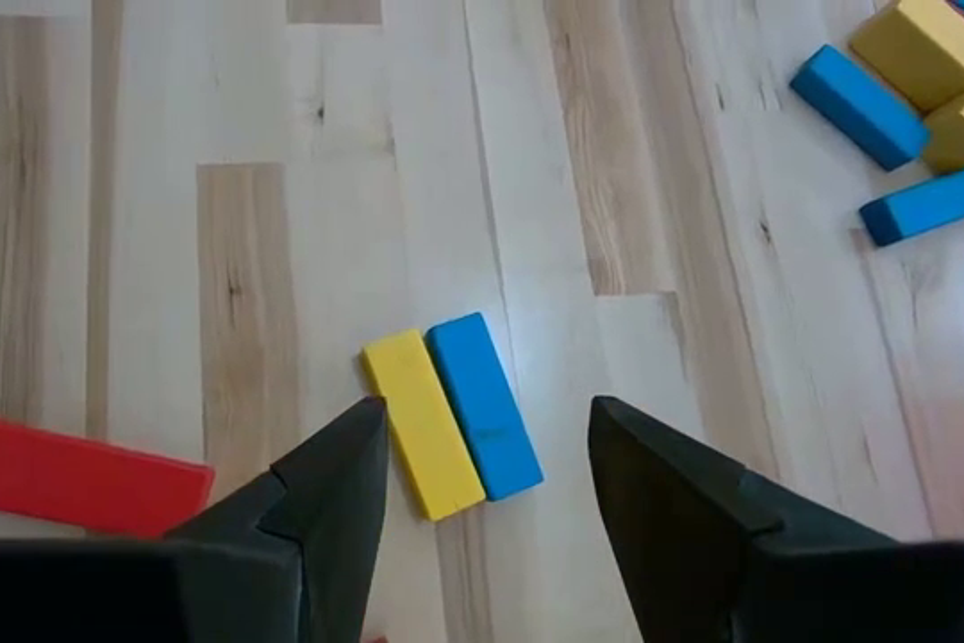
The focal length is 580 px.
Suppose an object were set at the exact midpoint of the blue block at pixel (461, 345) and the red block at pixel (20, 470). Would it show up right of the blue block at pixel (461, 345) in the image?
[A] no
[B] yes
[A]
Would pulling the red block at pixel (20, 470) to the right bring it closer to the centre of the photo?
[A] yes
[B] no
[A]
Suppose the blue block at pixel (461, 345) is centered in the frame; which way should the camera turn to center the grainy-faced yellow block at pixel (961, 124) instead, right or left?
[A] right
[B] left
[A]
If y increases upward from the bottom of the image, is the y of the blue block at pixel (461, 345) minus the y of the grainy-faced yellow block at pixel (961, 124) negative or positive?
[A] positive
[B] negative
[B]
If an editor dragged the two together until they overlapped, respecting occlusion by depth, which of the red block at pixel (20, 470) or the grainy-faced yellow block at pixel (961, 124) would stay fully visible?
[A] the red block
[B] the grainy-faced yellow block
[A]
